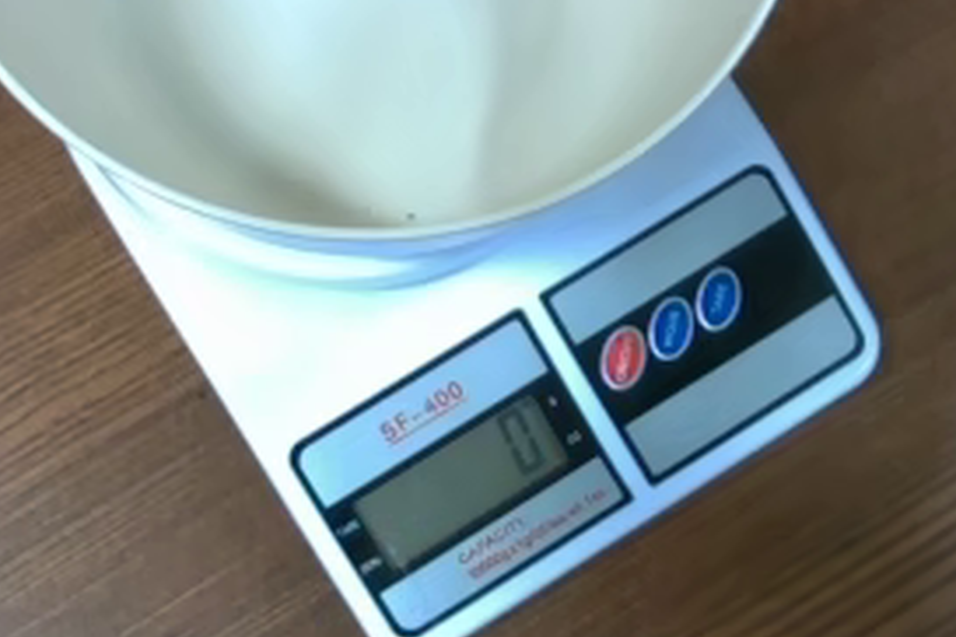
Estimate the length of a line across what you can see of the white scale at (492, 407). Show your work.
Actual span ≈ 15.0 cm
Edges: (238, 421), (749, 108)
Apparent span = sqrt((749 - 238)^2 + (421 - 108)^2) = 599 px
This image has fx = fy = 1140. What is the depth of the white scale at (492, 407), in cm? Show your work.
Distance = focal length * actual span / apparent span = 1140 * 15.0 / 599 = 28.5 cm
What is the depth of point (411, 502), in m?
0.28
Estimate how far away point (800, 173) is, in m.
0.31
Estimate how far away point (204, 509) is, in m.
0.29
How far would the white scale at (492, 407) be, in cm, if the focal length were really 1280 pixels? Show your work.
Distance = focal length * actual span / apparent span = 1280 * 15.0 / 599 = 32.1 cm
